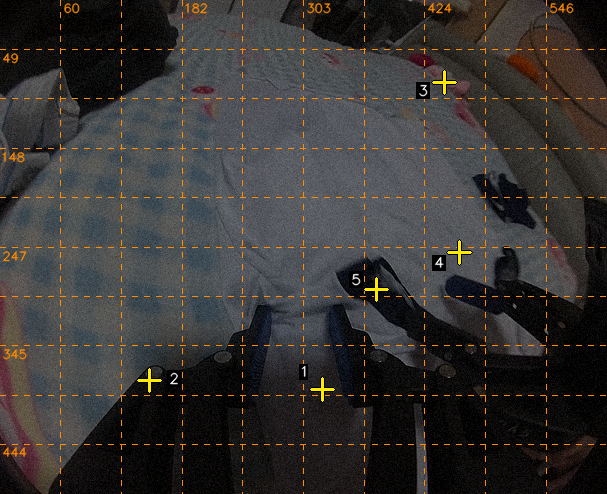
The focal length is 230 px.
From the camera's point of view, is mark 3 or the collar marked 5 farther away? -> mark 3
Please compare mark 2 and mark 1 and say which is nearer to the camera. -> mark 2
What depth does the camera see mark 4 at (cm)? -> 18.7
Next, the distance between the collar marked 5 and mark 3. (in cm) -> 93.3
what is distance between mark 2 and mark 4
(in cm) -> 24.7
